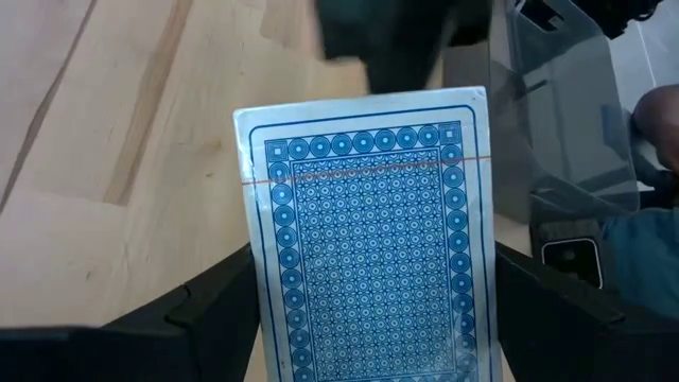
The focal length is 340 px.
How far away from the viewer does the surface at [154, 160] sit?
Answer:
Approx. 0.179 m
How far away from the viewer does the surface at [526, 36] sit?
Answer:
Approx. 0.339 m
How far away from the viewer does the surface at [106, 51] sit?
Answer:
Approx. 0.182 m
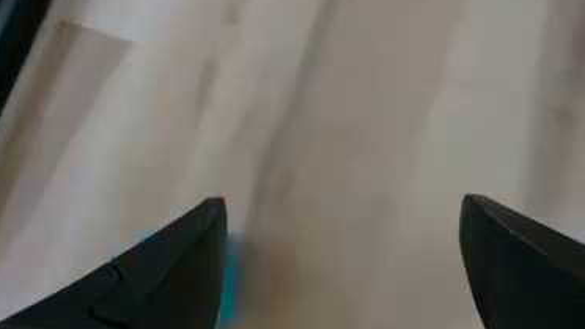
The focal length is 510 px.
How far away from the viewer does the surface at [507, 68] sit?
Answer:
Approx. 0.193 m
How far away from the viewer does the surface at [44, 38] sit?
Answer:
Approx. 0.237 m
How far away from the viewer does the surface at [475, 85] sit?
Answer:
Approx. 0.194 m
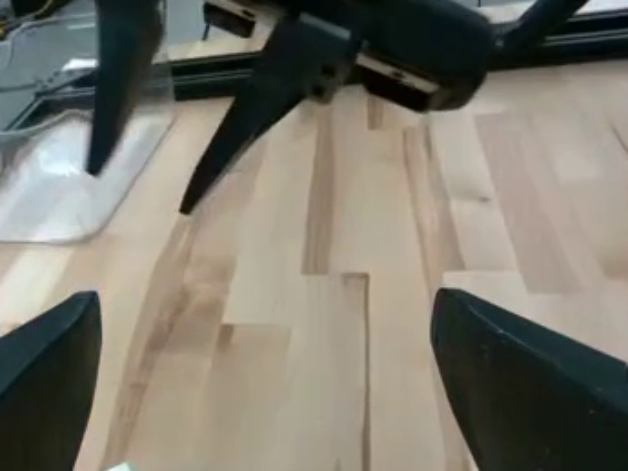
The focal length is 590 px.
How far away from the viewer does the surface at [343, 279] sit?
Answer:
Approx. 0.380 m
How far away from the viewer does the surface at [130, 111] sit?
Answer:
Approx. 0.206 m
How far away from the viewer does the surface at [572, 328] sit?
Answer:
Approx. 0.336 m
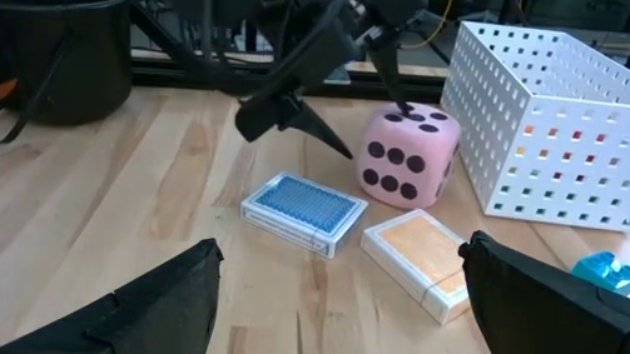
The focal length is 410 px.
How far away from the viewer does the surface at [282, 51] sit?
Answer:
Approx. 0.310 m
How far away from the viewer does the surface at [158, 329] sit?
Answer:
Approx. 0.070 m
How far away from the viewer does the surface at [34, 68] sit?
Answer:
Approx. 0.413 m
